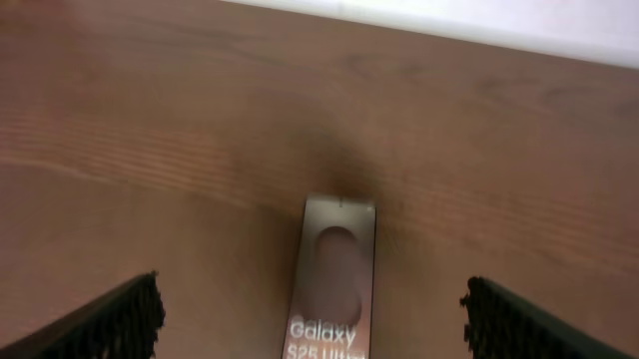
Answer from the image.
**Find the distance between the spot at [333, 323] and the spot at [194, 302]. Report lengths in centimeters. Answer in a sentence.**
The spot at [194, 302] lies at a distance from the spot at [333, 323] of about 13.0 centimeters.

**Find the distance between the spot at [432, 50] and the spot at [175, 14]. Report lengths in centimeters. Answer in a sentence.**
The spot at [175, 14] lies at a distance from the spot at [432, 50] of about 38.9 centimeters.

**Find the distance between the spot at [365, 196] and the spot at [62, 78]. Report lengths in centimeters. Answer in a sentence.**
The spot at [62, 78] lies at a distance from the spot at [365, 196] of about 41.2 centimeters.

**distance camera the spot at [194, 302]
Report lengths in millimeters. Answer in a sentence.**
Relative to the camera, the spot at [194, 302] sits at a depth of 298 millimeters.

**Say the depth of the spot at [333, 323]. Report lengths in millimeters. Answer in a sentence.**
The spot at [333, 323] sits 297 millimeters from the camera.

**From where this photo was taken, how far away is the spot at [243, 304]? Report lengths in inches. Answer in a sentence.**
Along the camera's viewing axis, the spot at [243, 304] is 11.8 inches out.

